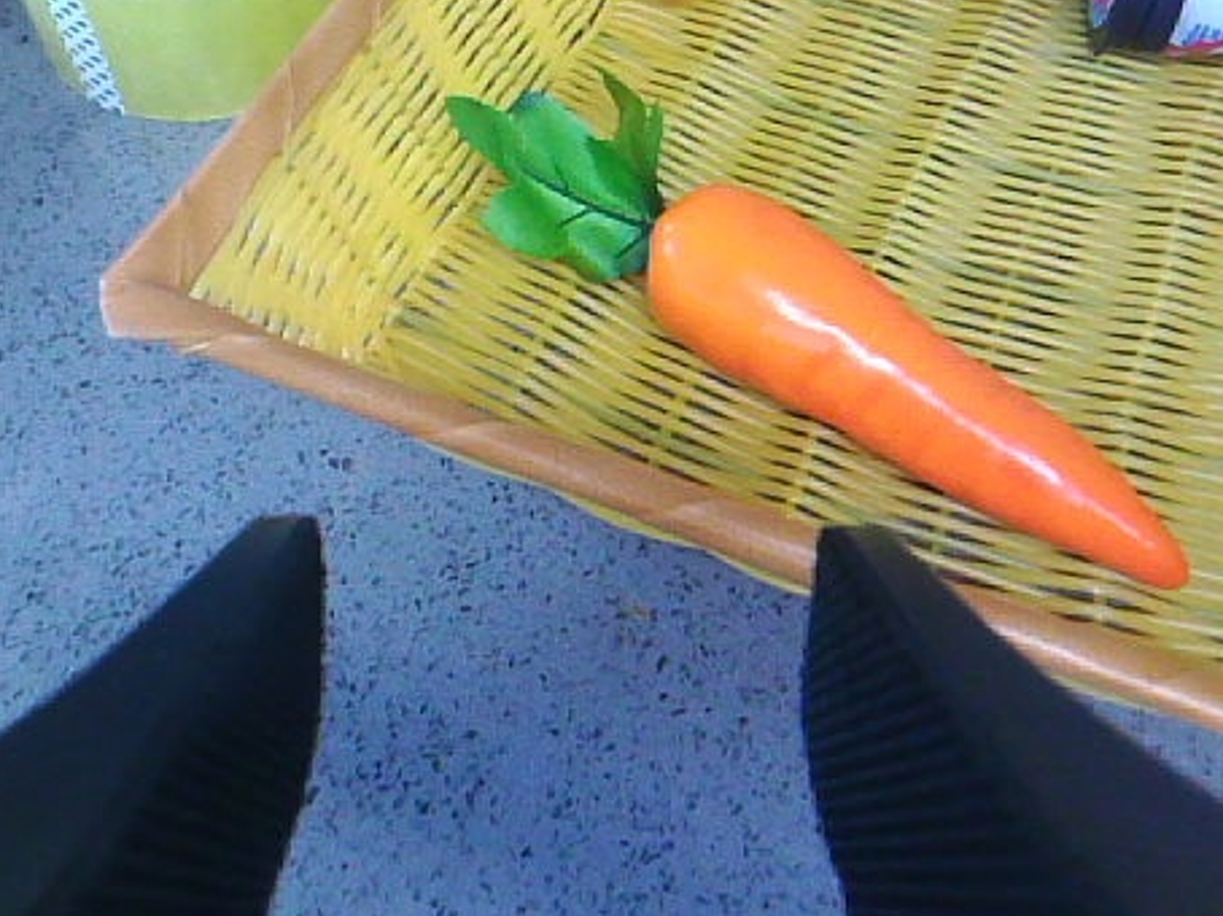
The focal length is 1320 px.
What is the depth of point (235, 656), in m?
0.089
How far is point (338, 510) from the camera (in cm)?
32.1
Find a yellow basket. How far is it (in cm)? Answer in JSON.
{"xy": [1189, 251], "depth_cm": 35.8}
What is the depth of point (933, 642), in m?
0.092
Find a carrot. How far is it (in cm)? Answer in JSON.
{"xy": [758, 292], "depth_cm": 30.7}
